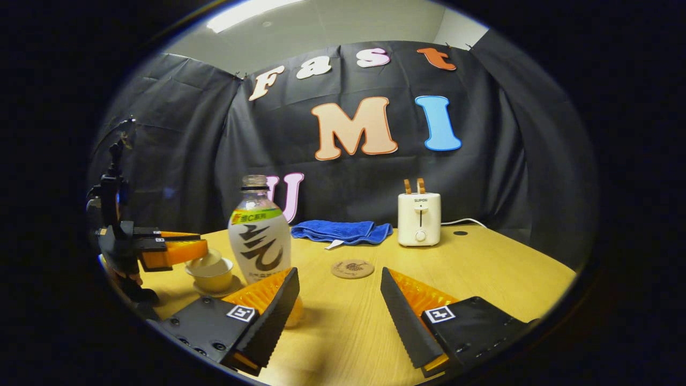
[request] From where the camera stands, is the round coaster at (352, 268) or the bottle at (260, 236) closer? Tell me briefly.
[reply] the bottle
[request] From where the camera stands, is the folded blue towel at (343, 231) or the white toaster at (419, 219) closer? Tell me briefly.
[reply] the white toaster
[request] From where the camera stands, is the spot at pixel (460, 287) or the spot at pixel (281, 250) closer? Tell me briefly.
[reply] the spot at pixel (281, 250)
